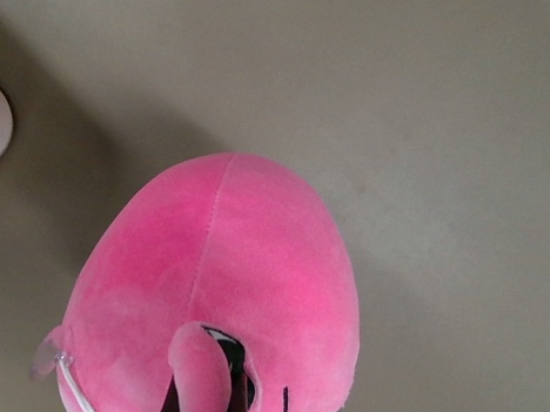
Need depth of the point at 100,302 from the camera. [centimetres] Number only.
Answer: 18.5
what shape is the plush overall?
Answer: It's rounded, like an egg or a dome.
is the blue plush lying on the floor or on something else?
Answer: The plush is pink, not blue.
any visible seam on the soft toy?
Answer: Yes, a stitched seam runs down from the top of it.
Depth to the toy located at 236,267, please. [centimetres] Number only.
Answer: 18.5
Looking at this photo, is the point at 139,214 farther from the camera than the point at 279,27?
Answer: no
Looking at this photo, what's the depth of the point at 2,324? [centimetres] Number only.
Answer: 46.4
